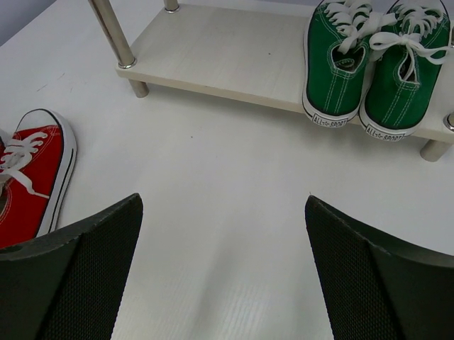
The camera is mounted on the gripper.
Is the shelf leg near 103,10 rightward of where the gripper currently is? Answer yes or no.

No.

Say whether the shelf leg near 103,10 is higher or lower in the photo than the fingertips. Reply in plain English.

In the photo, the shelf leg near 103,10 appears higher than the fingertips.

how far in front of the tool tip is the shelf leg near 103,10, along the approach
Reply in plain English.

To be level with the shelf leg near 103,10, the gripper must still advance 30.7 centimetres.

